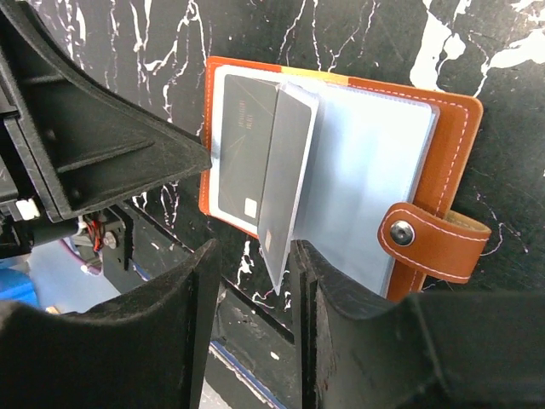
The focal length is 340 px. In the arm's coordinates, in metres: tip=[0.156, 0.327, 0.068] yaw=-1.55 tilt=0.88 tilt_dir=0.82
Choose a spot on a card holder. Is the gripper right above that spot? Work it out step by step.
Card holder: pixel (447, 238)
Spot straight below the gripper: (279, 233)
Error right in the picture ~ 0.072 m
Error up in the picture ~ 0.017 m
Picture right, in the arm's axes = (cos(yaw), sin(yaw)) = (cos(-1.55), sin(-1.55)) = (0.021, -1.000)
Picture up, in the arm's axes = (-sin(yaw), cos(yaw)) = (1.000, 0.021)
Move = error right * picture right + error up * picture up = 0.072 * (0.021, -1.000) + 0.017 * (1.000, 0.021) = (0.019, -0.072) m
Goal = tip + move = (0.156, 0.327) + (0.019, -0.072) = (0.175, 0.255) m
Length of the move = sqrt(0.019**2 + (-0.072)**2) = 0.074 m
Lined up (within 0.02 m)? 0.074 >= 0.02, so no
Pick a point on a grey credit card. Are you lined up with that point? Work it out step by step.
Grey credit card: pixel (249, 98)
Spot straight below the gripper: (279, 233)
Error right in the picture ~ -0.041 m
Error up in the picture ~ 0.062 m
Picture right, in the arm's axes = (cos(yaw), sin(yaw)) = (cos(-1.55), sin(-1.55)) = (0.021, -1.000)
Picture up, in the arm's axes = (-sin(yaw), cos(yaw)) = (1.000, 0.021)
Move = error right * picture right + error up * picture up = -0.041 * (0.021, -1.000) + 0.062 * (1.000, 0.021) = (0.061, 0.042) m
Goal = tip + move = (0.156, 0.327) + (0.061, 0.042) = (0.217, 0.369) m
Length of the move = sqrt(0.061**2 + 0.042**2) = 0.074 m
Lined up (within 0.02 m)? 0.074 >= 0.02, so no
